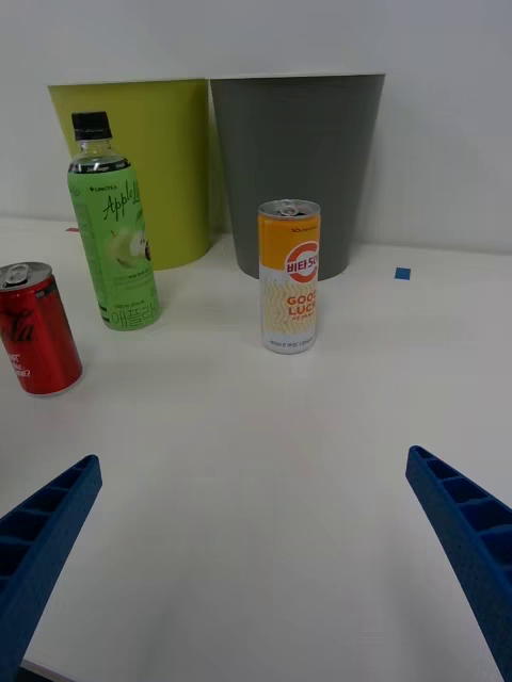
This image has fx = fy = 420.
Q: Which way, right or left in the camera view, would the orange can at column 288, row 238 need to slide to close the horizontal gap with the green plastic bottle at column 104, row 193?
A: left
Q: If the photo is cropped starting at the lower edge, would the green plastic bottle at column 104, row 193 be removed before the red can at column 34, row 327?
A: no
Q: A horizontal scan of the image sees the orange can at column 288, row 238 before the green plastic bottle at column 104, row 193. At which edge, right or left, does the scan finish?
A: left
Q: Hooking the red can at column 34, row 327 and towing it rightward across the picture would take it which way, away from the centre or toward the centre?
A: toward the centre
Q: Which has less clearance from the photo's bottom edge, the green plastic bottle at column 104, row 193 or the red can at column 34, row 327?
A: the red can
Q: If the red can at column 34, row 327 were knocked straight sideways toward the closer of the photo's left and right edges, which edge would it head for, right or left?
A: left
